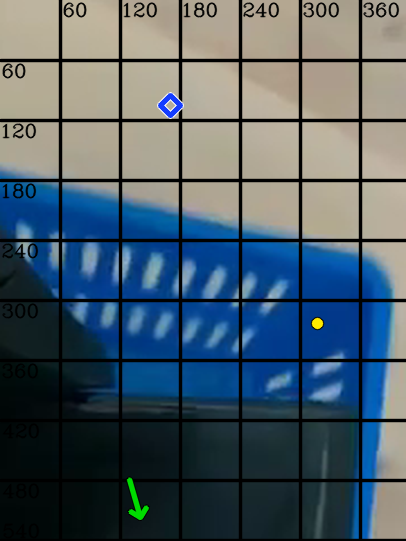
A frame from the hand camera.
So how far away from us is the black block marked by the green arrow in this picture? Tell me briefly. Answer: 3.6 inches, roughly.
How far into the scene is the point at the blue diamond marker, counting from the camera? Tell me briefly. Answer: Roughly 9.1 inches from the viewpoint.
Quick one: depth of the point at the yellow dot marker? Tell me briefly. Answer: Estimated at 6.9 inches.
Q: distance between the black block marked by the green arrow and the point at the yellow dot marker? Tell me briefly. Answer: Estimated: 3.6 inches.
